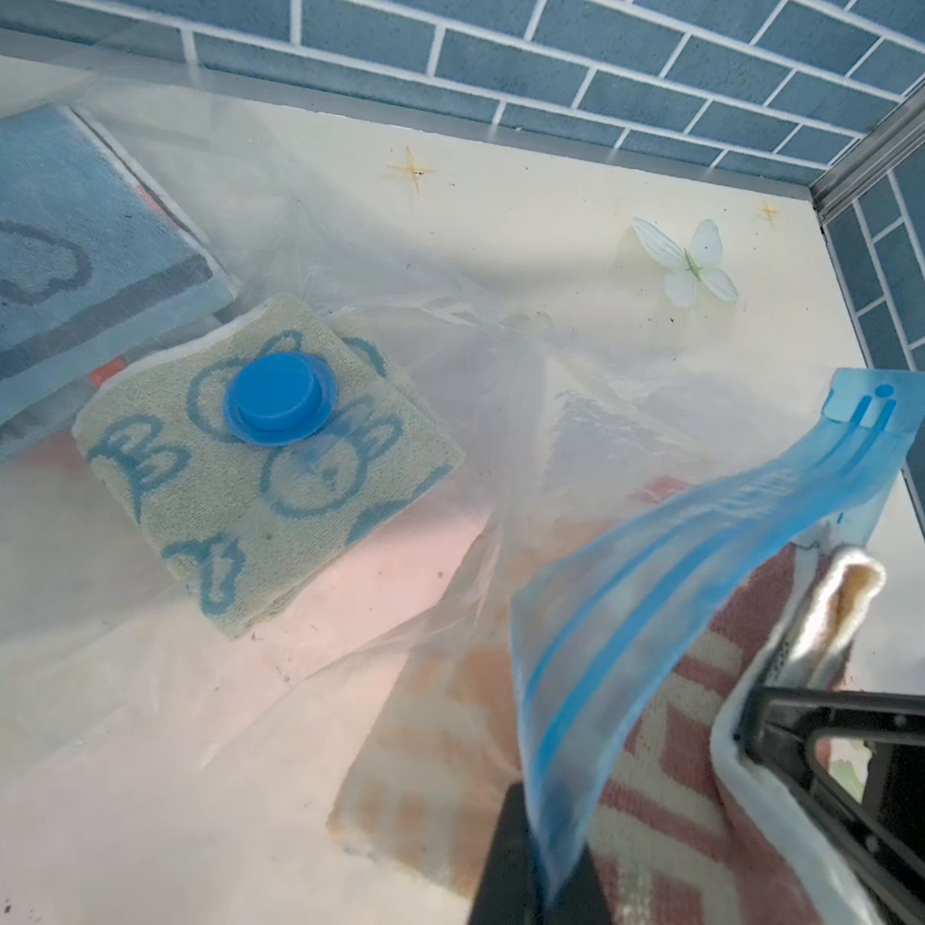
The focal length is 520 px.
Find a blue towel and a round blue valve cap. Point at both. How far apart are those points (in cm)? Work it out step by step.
Blue towel: at (6, 258), depth ~ 25.2 cm
Round blue valve cap: at (284, 390), depth ~ 26.1 cm
Gap in the image plane ~ 14.4 cm
Depth gap = 26.1 - 25.2 = 0.9 cm
Straight-line distance = sqrt(gap in the image plane**2 + depth gap**2) = sqrt(14.4**2 + 0.9**2) = 14.4 cm
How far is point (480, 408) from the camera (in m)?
0.34
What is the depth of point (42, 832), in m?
0.22
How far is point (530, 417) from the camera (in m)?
0.36
